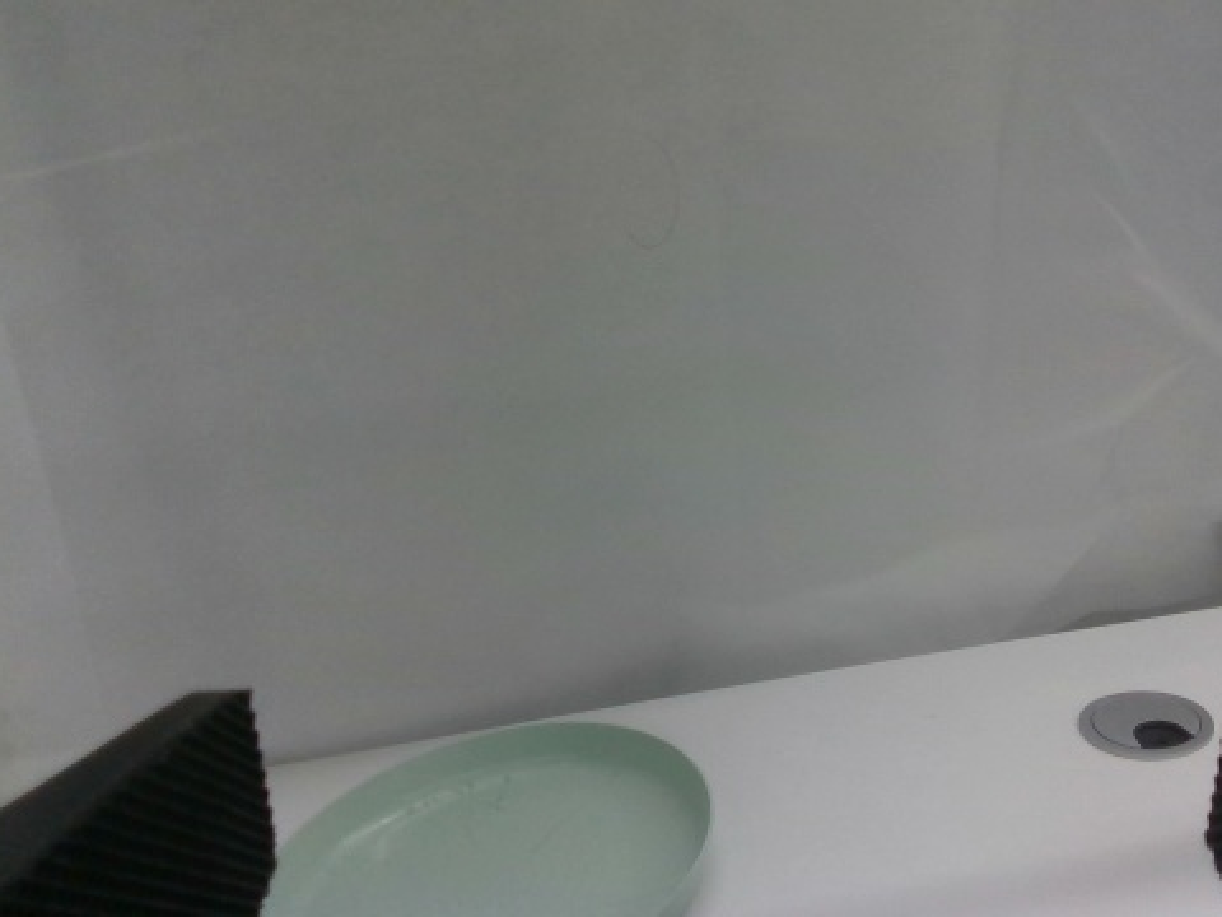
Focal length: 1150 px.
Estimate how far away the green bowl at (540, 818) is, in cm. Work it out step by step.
Real size ≈ 17.9 cm
Edges: (314, 820), (709, 820)
Size in pixels = 709 − 314 = 395 px
Depth = focal length × real size / size in pixels = 1150 × 17.9 / 395 = 52.1 cm
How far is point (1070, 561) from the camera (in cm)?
64.6
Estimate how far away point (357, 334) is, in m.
0.57
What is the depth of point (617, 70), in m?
0.54
